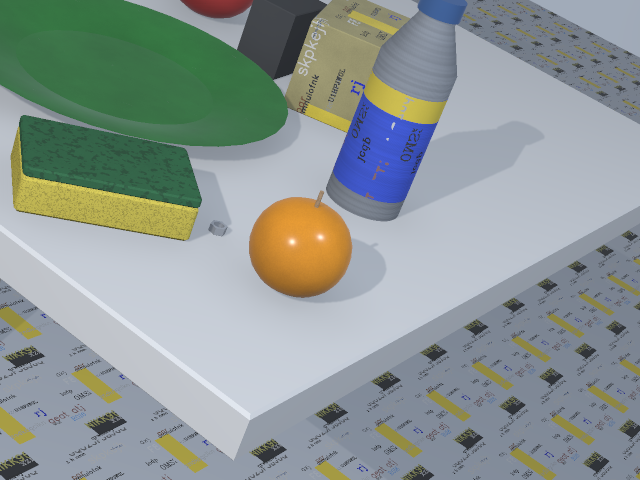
Question: camera to the bottle at (398, 113) distance pls
Answer: Its depth is about 80.8 centimeters.

Question: Point (137, 321) or the box at (277, 33), farther from camera?
Answer: Looks like the box at (277, 33).

Question: Tell me the distance from the viewpoint to the plate at (136, 73).
Answer: The depth is 91.5 centimeters.

Question: which one closer to camera, point (227, 26) or point (368, 294)?
Answer: Point (368, 294), it seems.

Question: Give me the direct distance from the bottle at (398, 113) to the box at (277, 33).
Answer: I get 22.4 centimeters.

